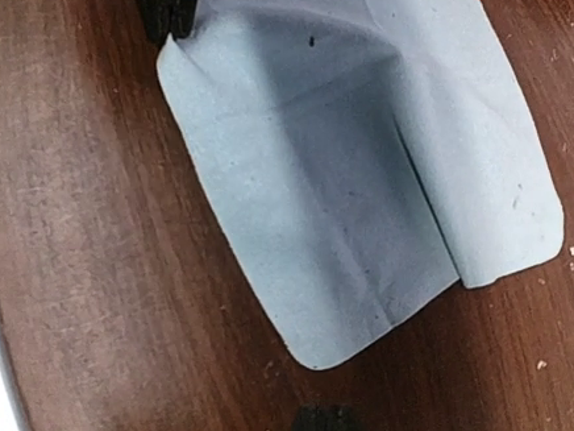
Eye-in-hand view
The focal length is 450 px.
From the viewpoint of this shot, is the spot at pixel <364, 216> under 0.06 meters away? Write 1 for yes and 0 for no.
0
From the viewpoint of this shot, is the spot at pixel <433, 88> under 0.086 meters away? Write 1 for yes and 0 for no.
0
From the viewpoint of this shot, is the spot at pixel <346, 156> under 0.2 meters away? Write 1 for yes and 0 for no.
1
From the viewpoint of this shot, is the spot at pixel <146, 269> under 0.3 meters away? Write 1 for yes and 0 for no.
1
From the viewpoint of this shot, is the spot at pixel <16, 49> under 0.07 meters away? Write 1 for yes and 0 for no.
0
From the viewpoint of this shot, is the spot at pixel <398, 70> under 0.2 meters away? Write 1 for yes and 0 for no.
1
